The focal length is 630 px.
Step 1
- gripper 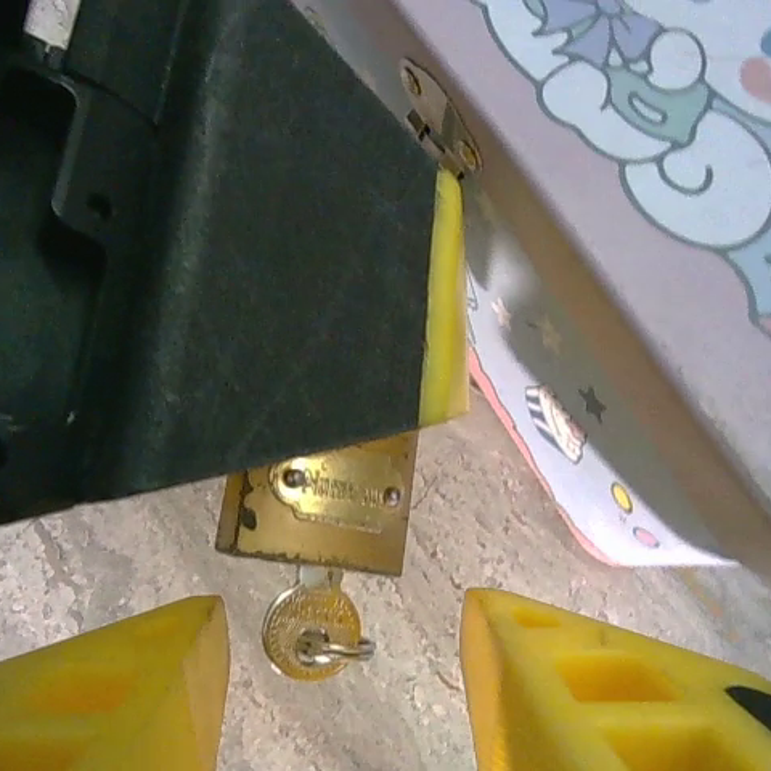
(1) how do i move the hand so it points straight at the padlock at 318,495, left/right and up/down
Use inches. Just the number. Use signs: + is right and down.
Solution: (-0.2, -0.7)
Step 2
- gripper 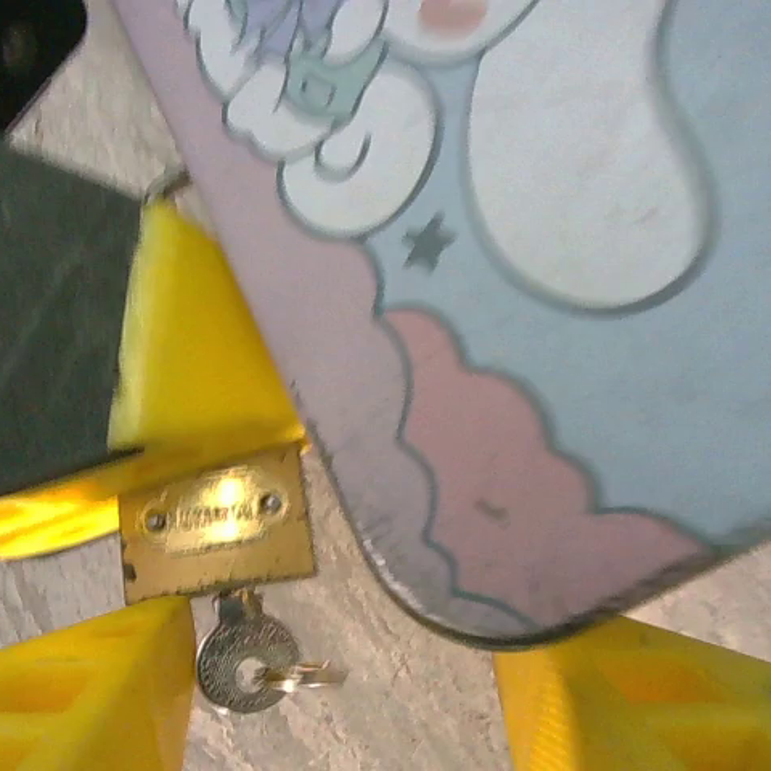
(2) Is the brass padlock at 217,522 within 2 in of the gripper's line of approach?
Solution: yes
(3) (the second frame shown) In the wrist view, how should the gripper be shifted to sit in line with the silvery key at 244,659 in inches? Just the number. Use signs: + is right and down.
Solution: (-0.6, +0.2)
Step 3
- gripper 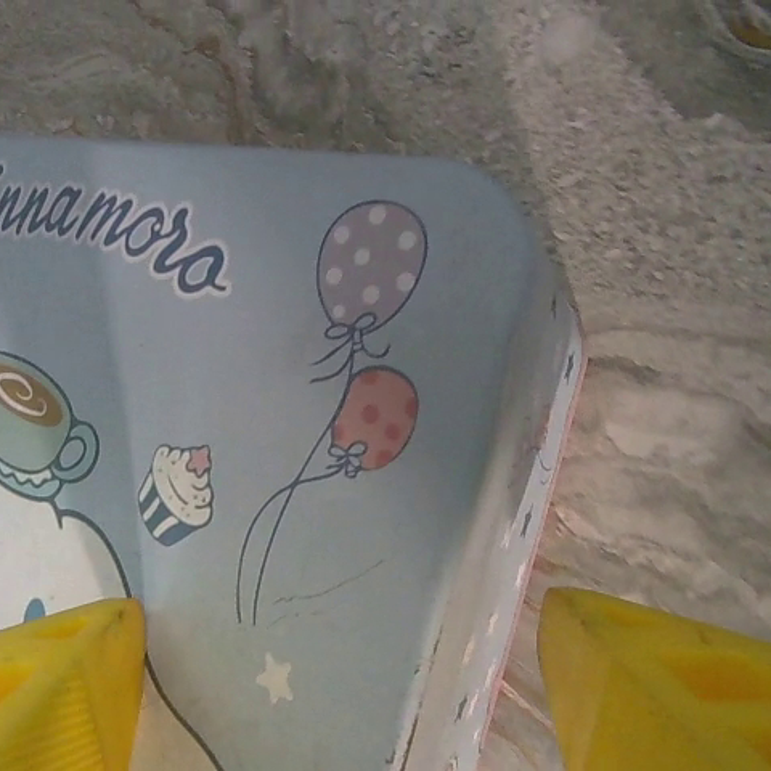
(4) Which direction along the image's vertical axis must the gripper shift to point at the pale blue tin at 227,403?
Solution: up
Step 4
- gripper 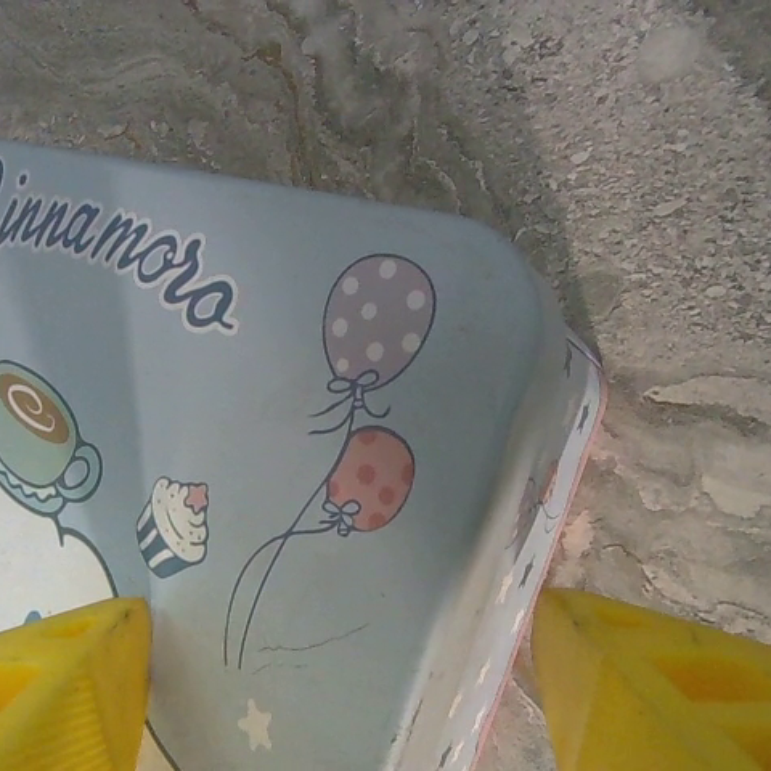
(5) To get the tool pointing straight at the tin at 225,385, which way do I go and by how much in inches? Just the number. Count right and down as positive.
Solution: (-0.7, -1.3)
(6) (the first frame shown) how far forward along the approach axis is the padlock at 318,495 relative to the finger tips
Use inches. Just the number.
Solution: 0.3
